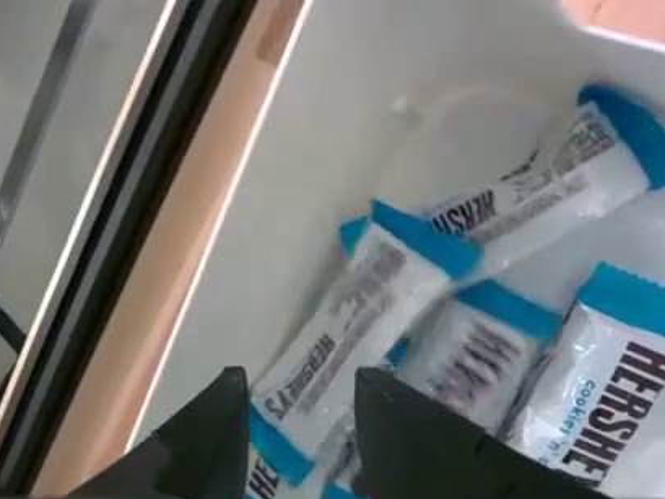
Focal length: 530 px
how far should the hand go to the side and up or down to be in front of the packet @ 638,325
Answer in cm. Right by 8.6 cm / up by 0.4 cm.
Tell me how far the end effector's fingertips are from the white bin @ 421,86. Answer in cm. 9.8 cm.
The packet @ 638,325 is how far from the camera in cm? 13.1 cm.
